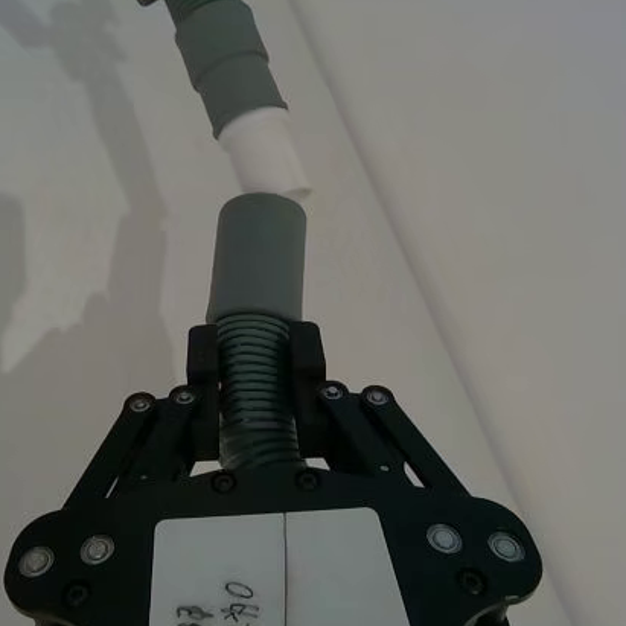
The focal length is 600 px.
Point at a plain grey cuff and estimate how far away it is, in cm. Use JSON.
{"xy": [259, 256], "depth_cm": 17.5}
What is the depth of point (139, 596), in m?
0.097
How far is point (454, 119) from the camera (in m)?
0.447
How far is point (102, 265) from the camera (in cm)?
27.6
